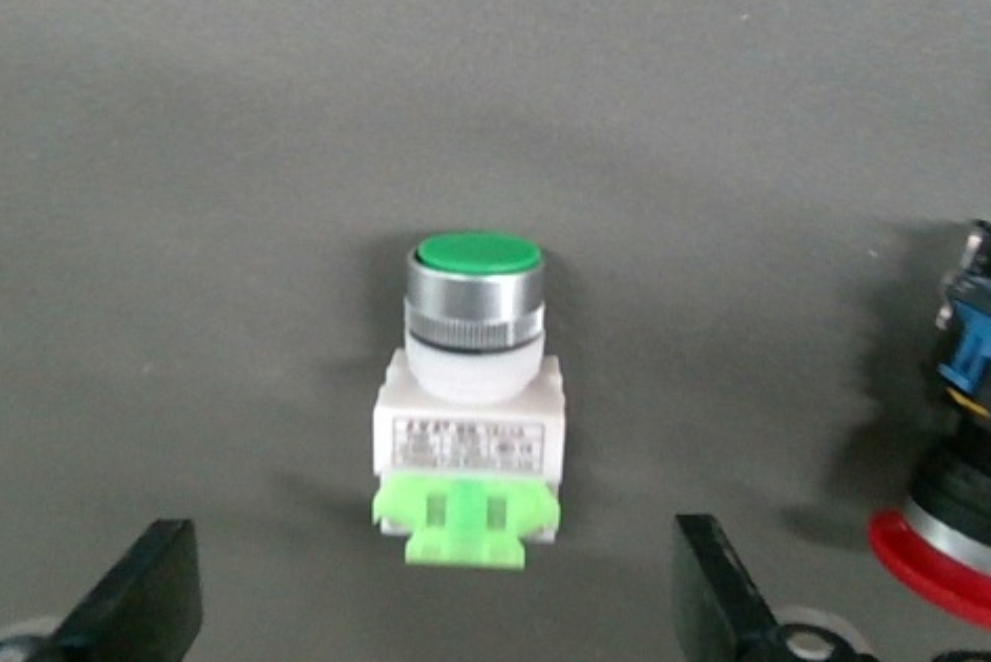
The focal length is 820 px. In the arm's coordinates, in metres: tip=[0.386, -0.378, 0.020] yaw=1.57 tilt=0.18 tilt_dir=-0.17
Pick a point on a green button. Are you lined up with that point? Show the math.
Green button: at (448, 253)
Where the gripper would land: (438, 571)
Error right in the image ≈ 0.003 m
Error up in the image ≈ 0.063 m
Image right, in the arm's axes = (cos(yaw), sin(yaw)) = (cos(1.57), sin(1.57)) = (0.001, 1.000)
Image up, in the arm's axes = (-sin(yaw), cos(yaw)) = (-1.000, 0.001)
Move = error right * image right + error up * image up = 0.003 * (0.001, 1.000) + 0.063 * (-1.000, 0.001) = (-0.063, 0.003) m
Target = tip + move = (0.386, -0.378) + (-0.063, 0.003) = (0.323, -0.375) m
Distance to move = sqrt((-0.063)^2 + 0.003^2) = 0.063 m
Lined up (within 0.02 m)? 0.063 >= 0.02, so no
